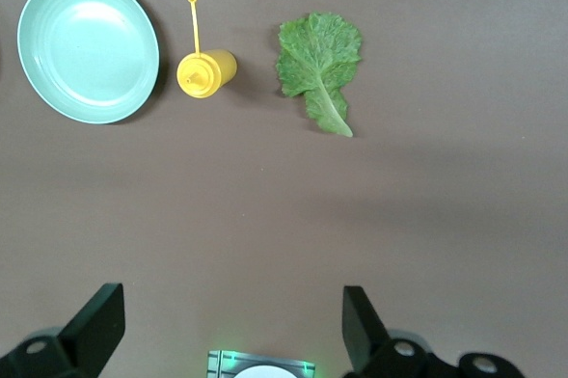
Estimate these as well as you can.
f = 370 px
Input: If we only count the gripper's forward direction, how far is the leaf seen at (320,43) from the fingertips?
Output: 354 millimeters
Input: Relative to the gripper, how far over to the left or right is the leaf?
Output: 92 millimeters to the right
